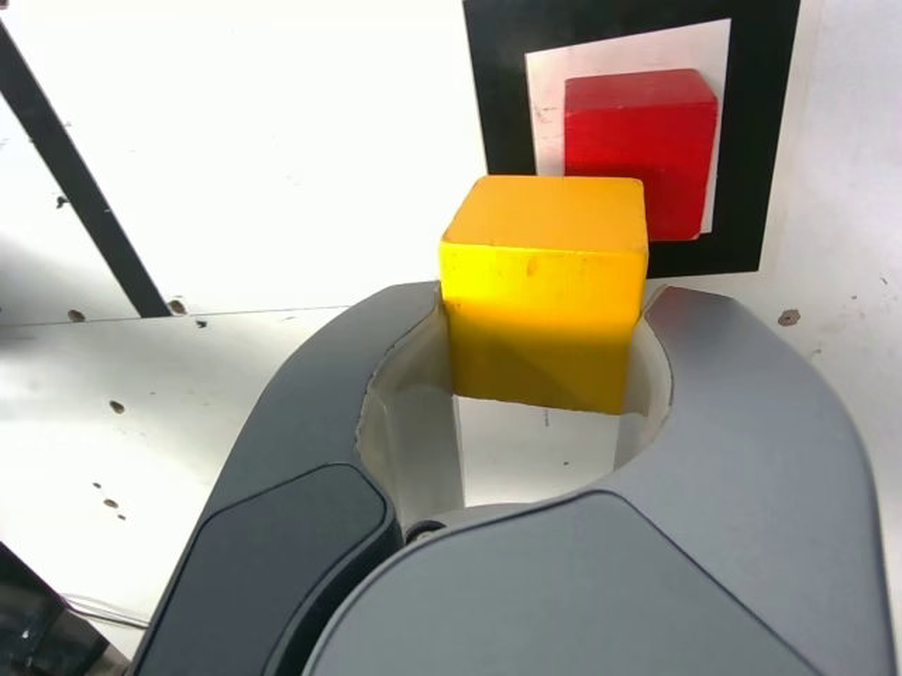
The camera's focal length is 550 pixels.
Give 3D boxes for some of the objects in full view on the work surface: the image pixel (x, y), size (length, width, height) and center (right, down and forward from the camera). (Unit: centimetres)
- red cube: [657, 128], [4.0, 3.9, 4.0], [5.5, -5.9, 17.1] cm

